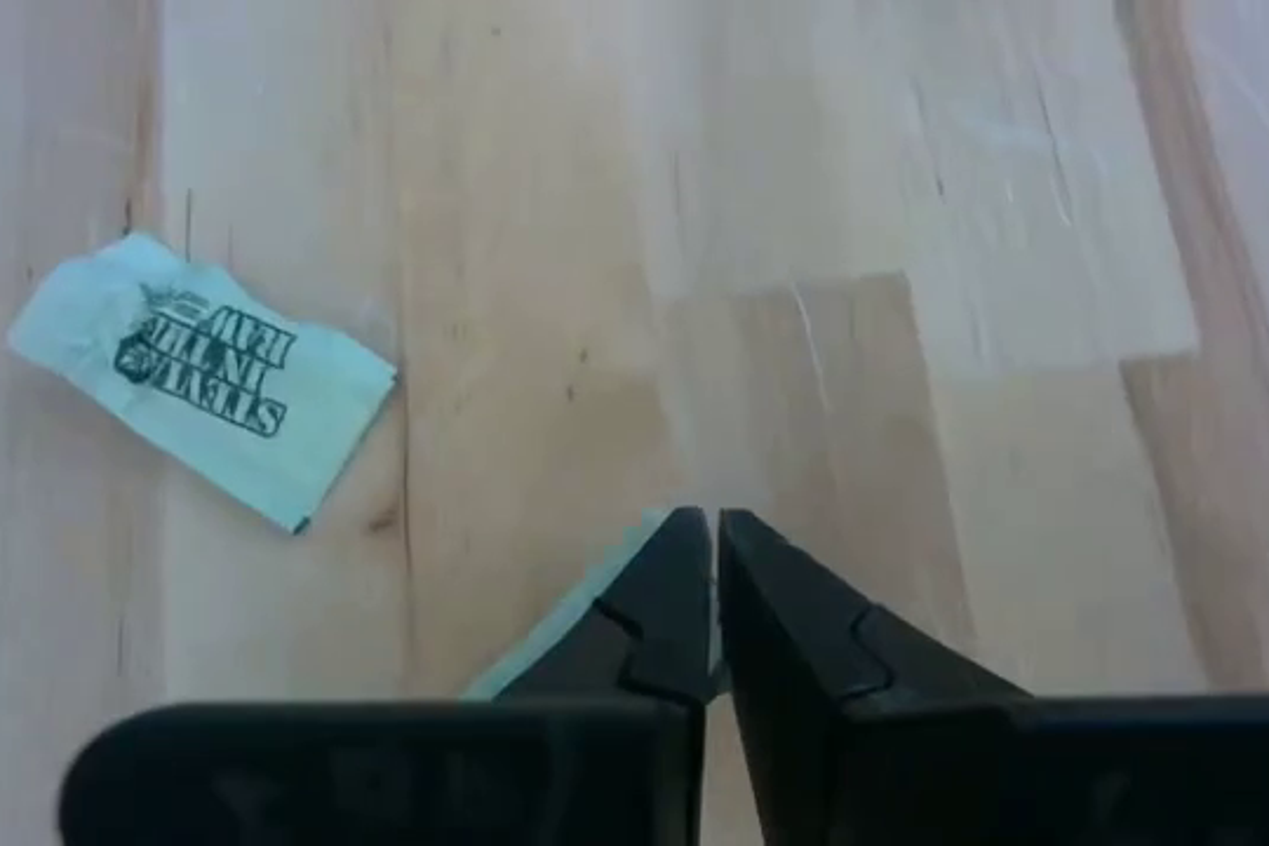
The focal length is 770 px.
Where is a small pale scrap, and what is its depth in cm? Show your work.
Position in the image: (250, 388)
Edge pixels: (60, 266), (350, 454)
Apparent size = sqrt((350 - 60)^2 + (454 - 266)^2) = 346 px
Physical size ≈ 5.7 cm
Distance = focal length * physical size / apparent size = 770 * 5.7 / 346 = 12.7 cm
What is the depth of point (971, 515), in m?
0.120
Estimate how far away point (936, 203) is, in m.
0.129
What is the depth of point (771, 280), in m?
0.130
